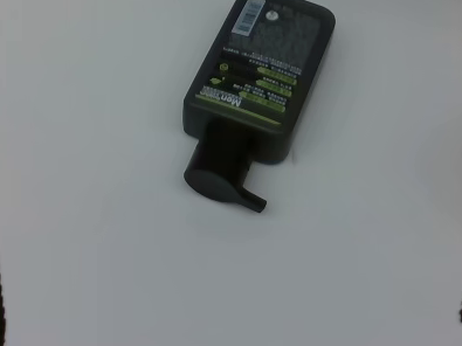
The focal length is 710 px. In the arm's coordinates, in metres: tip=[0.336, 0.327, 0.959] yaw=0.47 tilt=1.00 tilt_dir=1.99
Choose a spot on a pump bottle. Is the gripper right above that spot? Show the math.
Pump bottle: at (260, 77)
Spot straight below the gripper: below the picture
Error right in the picture ≈ 0.042 m
Error up in the picture ≈ 0.191 m
Picture right, in the arm's axes = (cos(yaw), sin(yaw)) = (cos(0.47), sin(0.47)) = (0.892, 0.453)
Picture up, in the arm's axes = (-sin(yaw), cos(yaw)) = (-0.453, 0.892)
Move = error right × picture right + error up × picture up = 0.042 × (0.892, 0.453) + 0.191 × (-0.453, 0.892) = (-0.049, 0.189) m
Target = tip + move = (0.336, 0.327) + (-0.049, 0.189) = (0.287, 0.516) m
Length of the move = √((-0.049)² + 0.189²) = 0.195 m
Lined up (within 0.02 m)? 0.195 ≥ 0.02, so no
